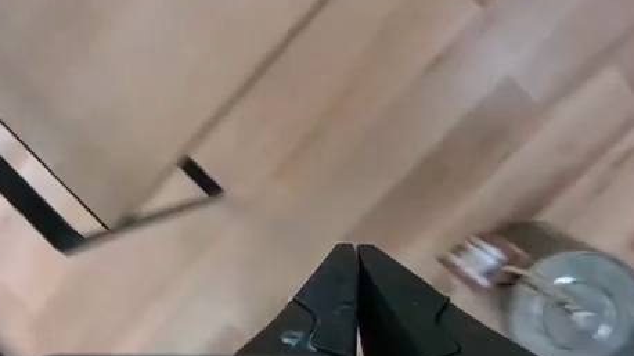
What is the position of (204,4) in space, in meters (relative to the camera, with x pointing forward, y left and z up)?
(0.209, 0.052, 0.080)

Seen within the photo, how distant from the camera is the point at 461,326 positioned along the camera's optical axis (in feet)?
0.215

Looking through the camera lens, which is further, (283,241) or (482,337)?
(283,241)

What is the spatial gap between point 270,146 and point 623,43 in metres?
0.260

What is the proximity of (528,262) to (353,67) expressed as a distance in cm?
18.6

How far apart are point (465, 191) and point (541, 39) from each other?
0.393ft

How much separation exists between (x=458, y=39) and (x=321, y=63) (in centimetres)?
10.2

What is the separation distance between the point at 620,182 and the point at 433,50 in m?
0.161

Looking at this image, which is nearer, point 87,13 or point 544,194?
point 87,13

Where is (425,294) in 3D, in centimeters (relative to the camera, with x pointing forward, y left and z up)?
(7.7, -1.9, -2.0)

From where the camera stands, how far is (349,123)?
0.348 metres

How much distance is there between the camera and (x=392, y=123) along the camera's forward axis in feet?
1.128

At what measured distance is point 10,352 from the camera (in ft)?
1.316

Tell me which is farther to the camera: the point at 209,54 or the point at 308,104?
the point at 308,104

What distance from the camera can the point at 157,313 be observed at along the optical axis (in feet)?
1.246

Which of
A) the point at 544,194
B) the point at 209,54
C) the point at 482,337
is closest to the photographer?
the point at 482,337

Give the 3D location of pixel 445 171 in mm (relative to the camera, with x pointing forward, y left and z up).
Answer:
(342, -97, 5)

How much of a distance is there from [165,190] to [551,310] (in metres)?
0.292

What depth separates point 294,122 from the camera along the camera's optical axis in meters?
0.353

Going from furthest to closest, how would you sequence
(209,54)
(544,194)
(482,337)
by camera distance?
1. (544,194)
2. (209,54)
3. (482,337)

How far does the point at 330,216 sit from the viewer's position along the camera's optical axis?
1.165ft

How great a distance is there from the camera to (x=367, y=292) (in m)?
0.085

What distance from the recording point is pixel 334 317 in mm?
69
